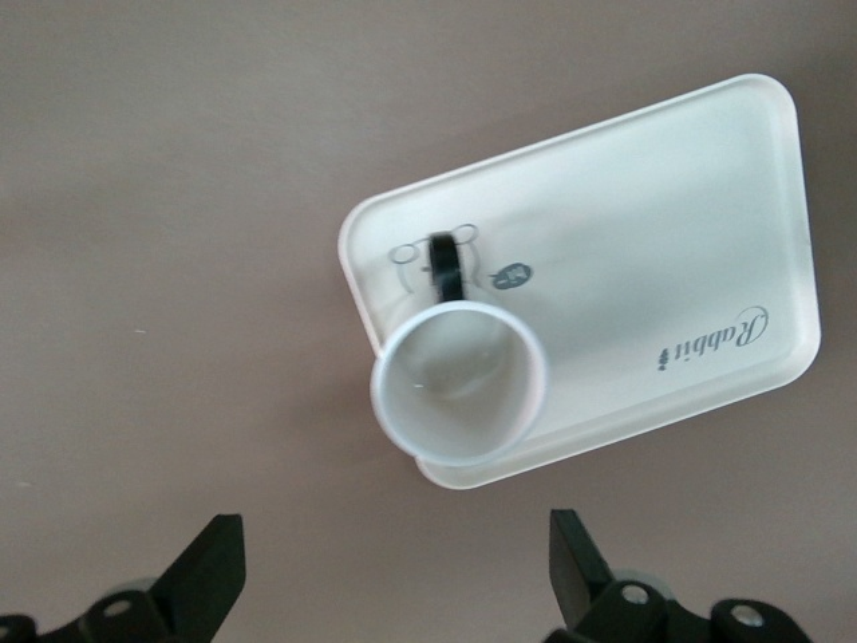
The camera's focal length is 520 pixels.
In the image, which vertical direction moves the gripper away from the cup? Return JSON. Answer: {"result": "down"}
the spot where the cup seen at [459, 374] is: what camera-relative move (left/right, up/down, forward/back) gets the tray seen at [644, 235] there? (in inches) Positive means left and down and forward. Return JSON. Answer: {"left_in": 4.9, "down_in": 3.8, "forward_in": 0.7}
